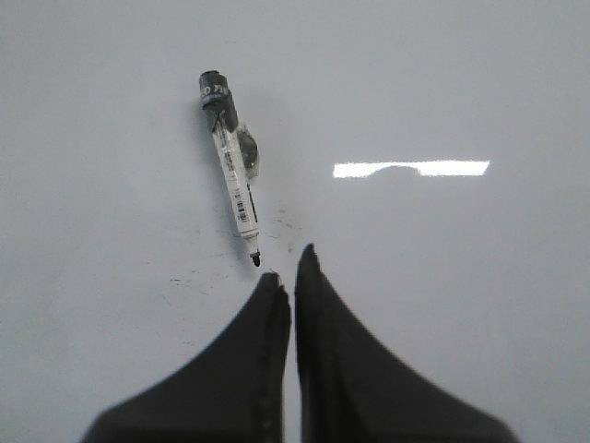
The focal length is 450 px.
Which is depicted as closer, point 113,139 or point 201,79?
point 201,79

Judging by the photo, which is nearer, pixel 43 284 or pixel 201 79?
pixel 201 79

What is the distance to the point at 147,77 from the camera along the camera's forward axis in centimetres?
33.6

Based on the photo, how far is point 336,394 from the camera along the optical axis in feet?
0.231

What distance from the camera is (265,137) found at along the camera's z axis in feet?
1.103

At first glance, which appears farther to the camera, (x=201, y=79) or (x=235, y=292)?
(x=235, y=292)

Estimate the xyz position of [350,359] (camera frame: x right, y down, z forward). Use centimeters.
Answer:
(0.9, 2.7, 7.7)

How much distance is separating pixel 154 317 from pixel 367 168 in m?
0.193

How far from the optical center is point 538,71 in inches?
12.98

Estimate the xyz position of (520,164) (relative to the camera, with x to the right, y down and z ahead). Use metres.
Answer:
(0.164, -0.026, 0.332)

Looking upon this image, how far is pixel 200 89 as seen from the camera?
1.026 ft

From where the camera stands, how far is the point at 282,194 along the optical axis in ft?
1.106

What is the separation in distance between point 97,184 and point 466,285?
0.929ft

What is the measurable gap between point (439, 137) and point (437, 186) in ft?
0.120

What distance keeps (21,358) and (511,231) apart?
37.3cm

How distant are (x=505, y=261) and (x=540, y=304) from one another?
0.040 m

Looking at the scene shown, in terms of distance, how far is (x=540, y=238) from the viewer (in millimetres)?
333

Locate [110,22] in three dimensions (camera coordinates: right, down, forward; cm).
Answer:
(-13.7, -13.1, 33.6)

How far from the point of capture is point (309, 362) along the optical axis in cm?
9.7

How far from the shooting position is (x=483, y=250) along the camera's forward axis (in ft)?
1.096

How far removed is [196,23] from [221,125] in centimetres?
8.5
